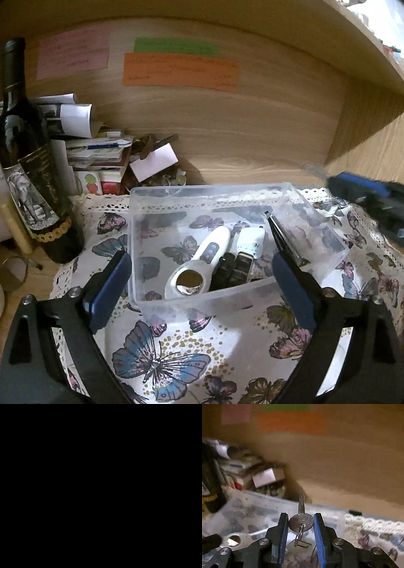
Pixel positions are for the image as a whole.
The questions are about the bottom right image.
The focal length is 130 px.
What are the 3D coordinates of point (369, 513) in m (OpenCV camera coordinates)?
(0.221, 0.089, 0.379)

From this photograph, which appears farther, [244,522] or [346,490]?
[346,490]

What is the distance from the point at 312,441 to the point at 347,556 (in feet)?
1.024

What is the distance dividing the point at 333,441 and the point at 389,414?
17.1 cm

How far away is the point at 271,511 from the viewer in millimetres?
343

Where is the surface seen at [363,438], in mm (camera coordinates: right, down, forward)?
(154, -120, 283)

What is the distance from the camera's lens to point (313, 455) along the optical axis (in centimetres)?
35.0

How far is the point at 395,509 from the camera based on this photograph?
13.43 inches

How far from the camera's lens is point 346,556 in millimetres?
62

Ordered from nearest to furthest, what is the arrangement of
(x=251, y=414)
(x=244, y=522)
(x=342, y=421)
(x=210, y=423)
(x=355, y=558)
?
(x=355, y=558) < (x=342, y=421) < (x=244, y=522) < (x=251, y=414) < (x=210, y=423)

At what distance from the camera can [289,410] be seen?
30.1cm

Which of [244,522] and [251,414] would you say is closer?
[244,522]

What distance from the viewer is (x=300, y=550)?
0.249 m

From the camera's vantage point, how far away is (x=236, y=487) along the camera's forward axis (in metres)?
0.341

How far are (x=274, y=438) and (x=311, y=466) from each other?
0.455ft

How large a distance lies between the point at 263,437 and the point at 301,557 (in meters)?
0.344

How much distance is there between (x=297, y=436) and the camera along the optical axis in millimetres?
335
